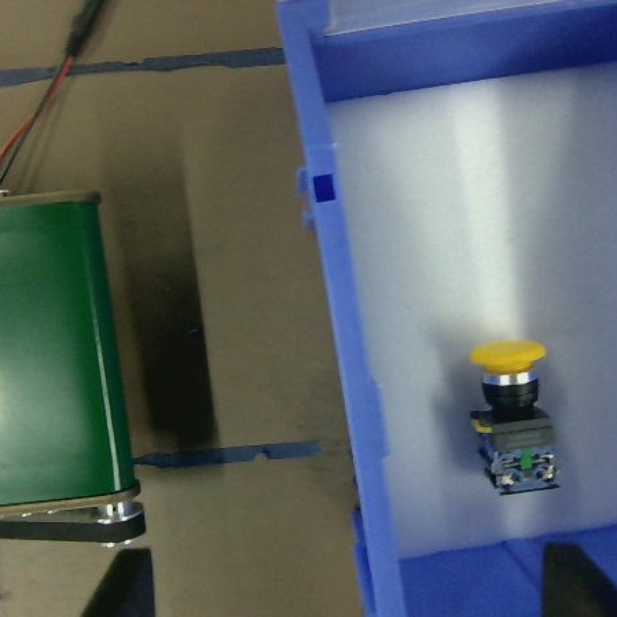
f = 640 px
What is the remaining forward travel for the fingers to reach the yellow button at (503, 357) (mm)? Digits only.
189
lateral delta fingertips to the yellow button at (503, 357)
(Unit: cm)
right 9.9
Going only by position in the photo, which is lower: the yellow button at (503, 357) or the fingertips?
the fingertips
